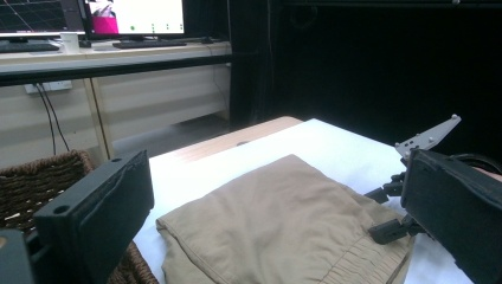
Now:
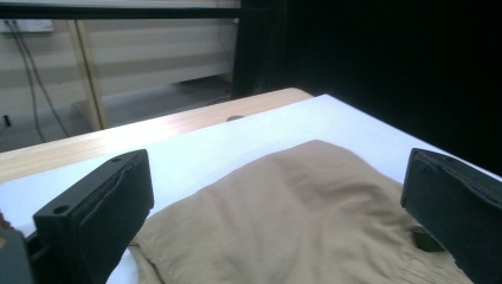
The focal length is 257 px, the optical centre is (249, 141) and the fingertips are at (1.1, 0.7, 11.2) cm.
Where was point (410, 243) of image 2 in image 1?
[360, 228]
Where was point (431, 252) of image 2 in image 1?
[374, 235]
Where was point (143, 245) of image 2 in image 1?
[168, 225]
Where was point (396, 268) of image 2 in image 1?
[351, 241]
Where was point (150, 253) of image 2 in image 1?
[173, 230]
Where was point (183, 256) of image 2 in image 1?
[195, 233]
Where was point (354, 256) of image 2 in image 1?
[320, 234]
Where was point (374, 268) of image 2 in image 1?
[334, 240]
